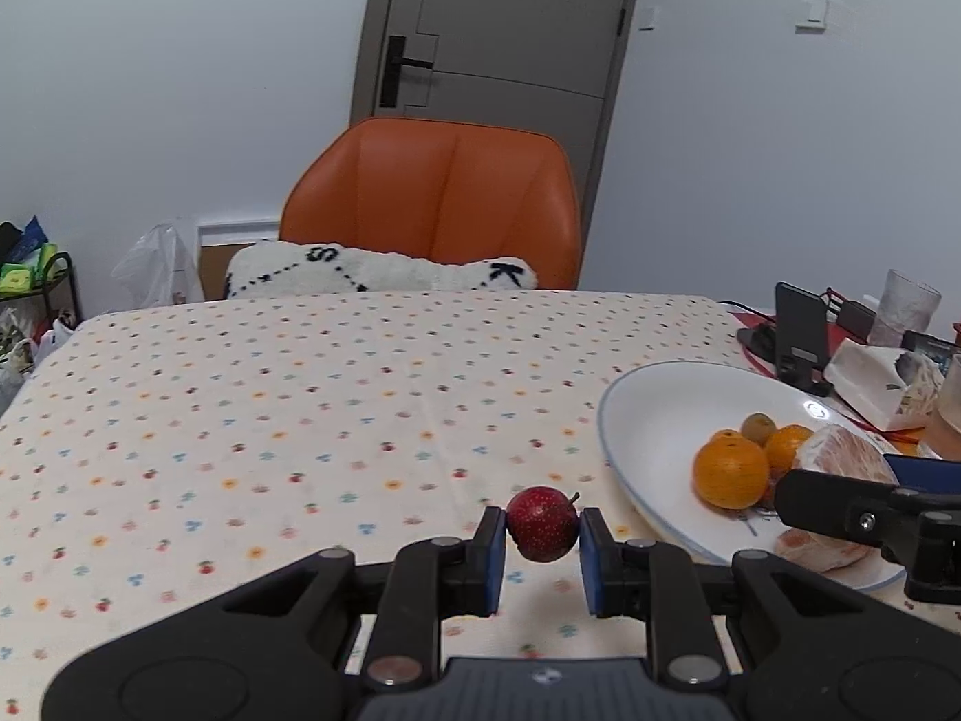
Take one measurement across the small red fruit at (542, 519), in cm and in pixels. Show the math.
Real span ≈ 2.4 cm
Opposite edges: (542, 486), (542, 563)
Span in the image = 563 - 486 = 77 px
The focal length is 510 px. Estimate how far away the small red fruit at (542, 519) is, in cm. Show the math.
Depth = focal length × real span / span in the image = 510 × 2.4 / 77 = 15.9 cm
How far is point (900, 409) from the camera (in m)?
0.372
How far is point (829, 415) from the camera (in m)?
0.326
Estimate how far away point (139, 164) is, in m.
1.085
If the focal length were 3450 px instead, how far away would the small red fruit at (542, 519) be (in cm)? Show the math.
Depth = focal length × real span / span in the image = 3450 × 2.4 / 77 = 107.5 cm
